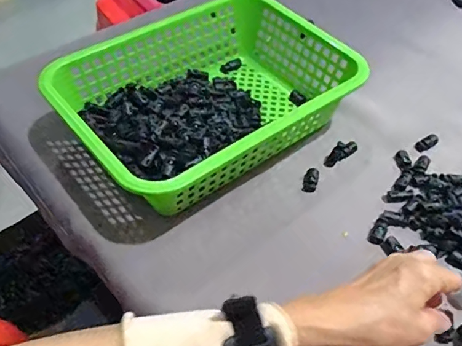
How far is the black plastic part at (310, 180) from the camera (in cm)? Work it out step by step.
Endpoints: (313, 167), (308, 192)
Real span ≈ 2.8 cm
Apparent span = √((313 - 308)² + (192 - 167)²) = 25 px
Focal length ≈ 460 px
Depth = focal length × real span / apparent span = 460 × 2.8 / 25 = 51.5 cm
